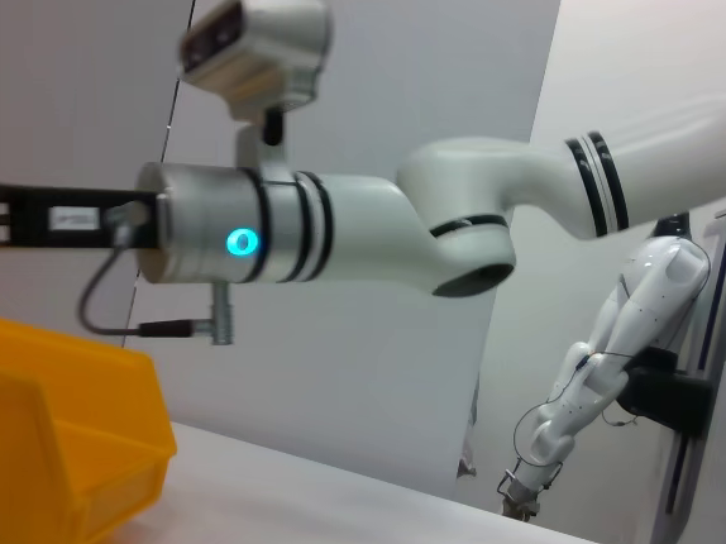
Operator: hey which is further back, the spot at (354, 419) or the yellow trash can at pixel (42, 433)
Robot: spot at (354, 419)
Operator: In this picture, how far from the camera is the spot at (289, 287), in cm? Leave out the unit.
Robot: 84.5
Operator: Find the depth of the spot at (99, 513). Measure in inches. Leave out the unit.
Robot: 17.4
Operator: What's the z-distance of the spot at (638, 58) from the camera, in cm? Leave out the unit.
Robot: 229.0
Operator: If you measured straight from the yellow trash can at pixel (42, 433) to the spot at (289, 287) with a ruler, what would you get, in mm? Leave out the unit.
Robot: 449
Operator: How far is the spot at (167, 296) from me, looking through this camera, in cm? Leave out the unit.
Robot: 86.3
